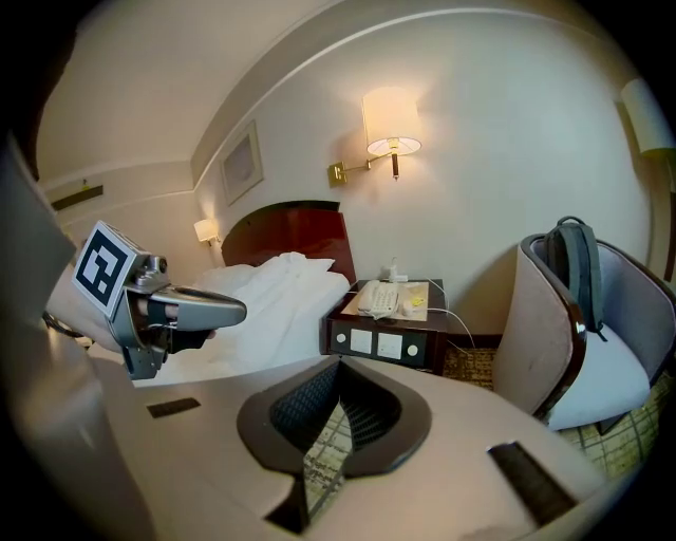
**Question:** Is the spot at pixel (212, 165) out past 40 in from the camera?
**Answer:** Yep.

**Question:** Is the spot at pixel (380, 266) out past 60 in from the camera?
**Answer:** Nope.

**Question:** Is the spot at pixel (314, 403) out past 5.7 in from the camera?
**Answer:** Nope.

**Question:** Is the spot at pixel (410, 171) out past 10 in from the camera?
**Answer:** Yep.

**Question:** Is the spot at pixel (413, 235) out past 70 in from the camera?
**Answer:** Nope.

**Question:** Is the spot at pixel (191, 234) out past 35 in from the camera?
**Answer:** Yep.

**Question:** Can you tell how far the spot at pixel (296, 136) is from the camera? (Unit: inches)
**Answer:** 35.4 in.

